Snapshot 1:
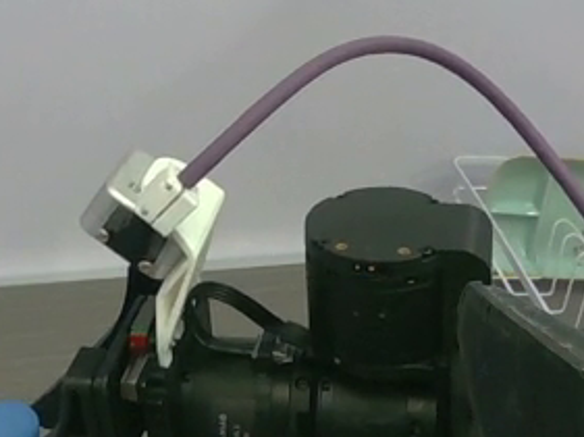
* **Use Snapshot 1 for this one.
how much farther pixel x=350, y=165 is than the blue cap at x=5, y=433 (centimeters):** 52.5
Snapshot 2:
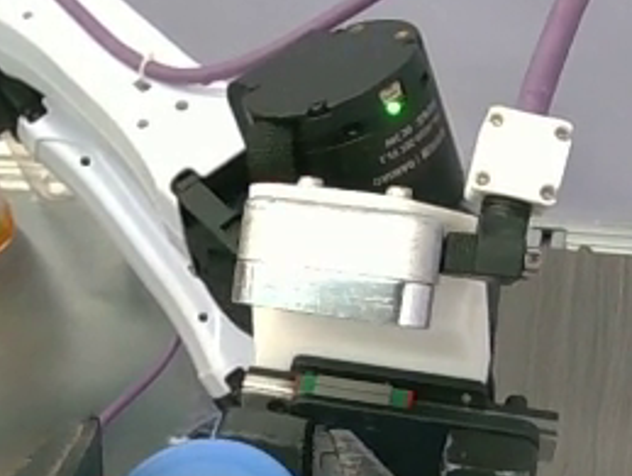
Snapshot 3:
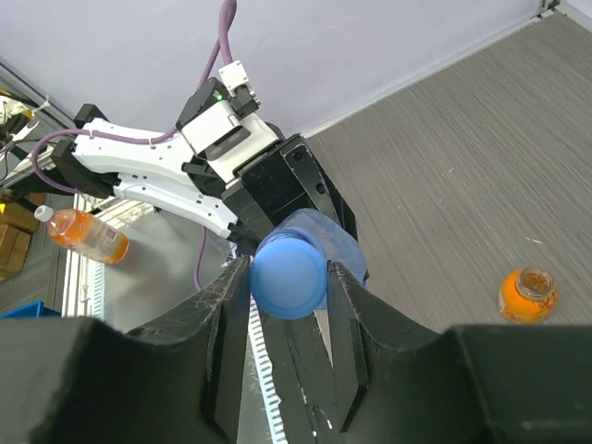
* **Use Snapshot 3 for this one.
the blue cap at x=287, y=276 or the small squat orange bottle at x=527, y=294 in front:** blue cap
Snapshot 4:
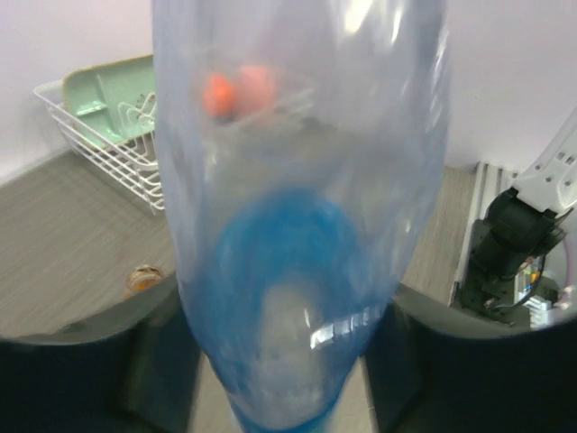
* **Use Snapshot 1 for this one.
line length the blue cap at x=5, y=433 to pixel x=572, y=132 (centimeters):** 77.8
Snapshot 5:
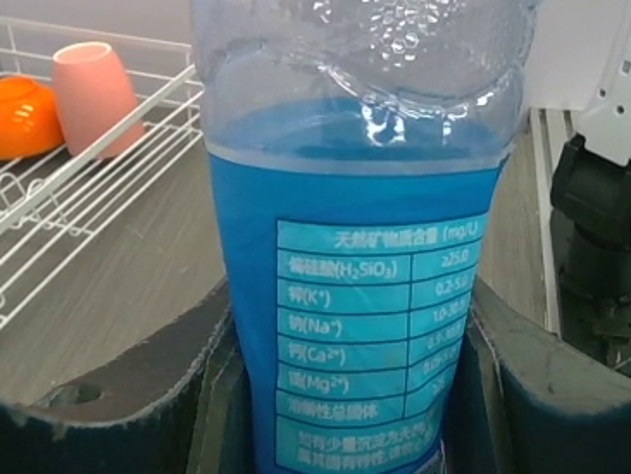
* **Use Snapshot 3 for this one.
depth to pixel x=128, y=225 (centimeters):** 92.3
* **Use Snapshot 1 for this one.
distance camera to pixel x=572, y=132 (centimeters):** 96.8
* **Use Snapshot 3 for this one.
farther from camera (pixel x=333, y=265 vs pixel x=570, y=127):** pixel x=570, y=127
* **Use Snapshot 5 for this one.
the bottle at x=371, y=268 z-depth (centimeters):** 8.4
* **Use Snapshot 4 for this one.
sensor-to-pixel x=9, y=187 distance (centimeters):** 57.0
